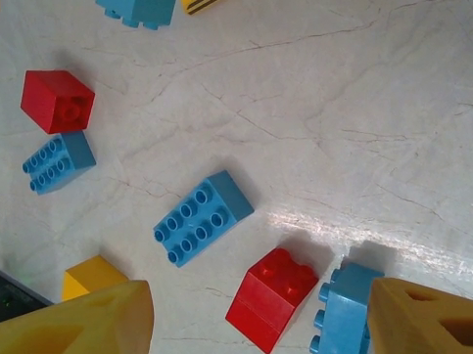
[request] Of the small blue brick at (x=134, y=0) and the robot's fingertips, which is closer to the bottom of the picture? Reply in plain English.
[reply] The robot's fingertips are closer to the bottom edge than the small blue brick at (x=134, y=0).
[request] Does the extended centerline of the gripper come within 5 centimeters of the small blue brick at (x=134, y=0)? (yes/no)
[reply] No
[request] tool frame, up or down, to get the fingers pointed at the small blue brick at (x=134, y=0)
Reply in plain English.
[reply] In the tool frame, pointing straight at the small blue brick at (x=134, y=0) requires the gripper to move up.
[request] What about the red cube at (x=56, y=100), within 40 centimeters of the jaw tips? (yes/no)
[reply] Yes
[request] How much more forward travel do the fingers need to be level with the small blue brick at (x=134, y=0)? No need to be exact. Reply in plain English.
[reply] Measured along the approach axis, the fingertips are short of the small blue brick at (x=134, y=0) by 16 centimeters.
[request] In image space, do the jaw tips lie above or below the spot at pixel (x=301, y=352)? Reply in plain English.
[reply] In the photo, the jaw tips are above the spot at pixel (x=301, y=352).
